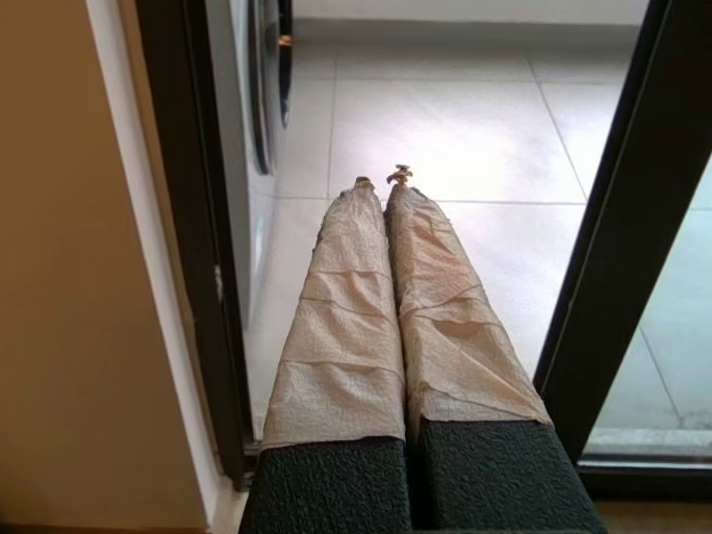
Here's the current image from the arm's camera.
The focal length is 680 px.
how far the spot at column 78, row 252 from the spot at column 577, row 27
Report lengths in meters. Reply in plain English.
Best guess: 1.845 meters.

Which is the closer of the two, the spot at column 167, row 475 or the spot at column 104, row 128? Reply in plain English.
The spot at column 104, row 128.

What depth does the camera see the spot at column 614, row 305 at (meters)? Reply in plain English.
Depth: 0.745 meters.

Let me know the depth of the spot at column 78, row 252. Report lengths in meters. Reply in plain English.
Looks like 0.487 meters.

